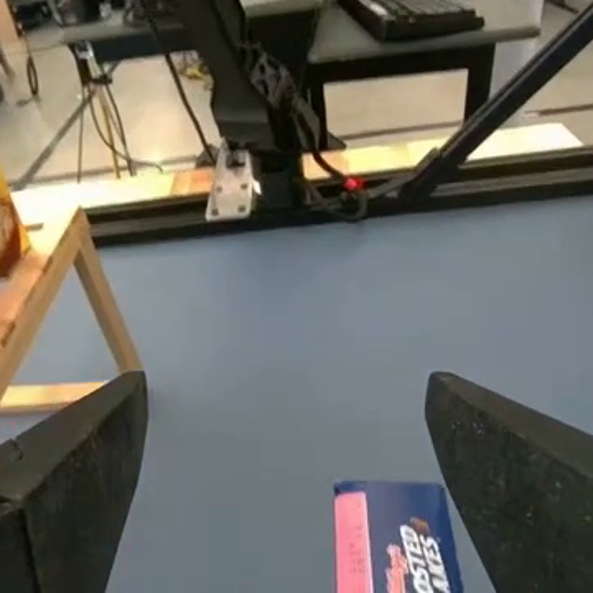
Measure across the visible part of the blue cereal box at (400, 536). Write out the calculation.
Actual size: about 3.9 cm
Opposite edges: (336, 536), (452, 536)
Size in the image = 452 - 336 = 116 px
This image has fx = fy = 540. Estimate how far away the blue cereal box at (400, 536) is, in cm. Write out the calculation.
Depth = focal length * actual size / size in the image = 540 * 3.9 / 116 = 18.2 cm
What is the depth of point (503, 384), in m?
0.377
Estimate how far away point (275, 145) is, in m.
0.532
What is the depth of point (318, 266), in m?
0.521
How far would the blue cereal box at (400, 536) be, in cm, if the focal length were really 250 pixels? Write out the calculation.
Depth = focal length * actual size / size in the image = 250 * 3.9 / 116 = 8.4 cm
